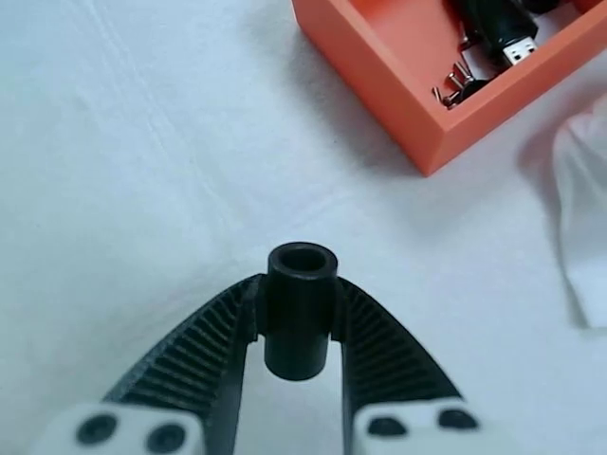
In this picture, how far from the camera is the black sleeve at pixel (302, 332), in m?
Its depth is about 0.125 m.
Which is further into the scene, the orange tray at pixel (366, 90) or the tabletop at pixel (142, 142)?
The more distant is the tabletop.
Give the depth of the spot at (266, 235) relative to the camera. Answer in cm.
It's about 19.5 cm away.
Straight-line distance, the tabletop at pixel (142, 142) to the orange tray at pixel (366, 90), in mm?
My estimate is 113 mm.
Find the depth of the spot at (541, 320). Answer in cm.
I'd estimate 17.1 cm.
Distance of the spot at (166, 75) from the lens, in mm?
Close to 219 mm.
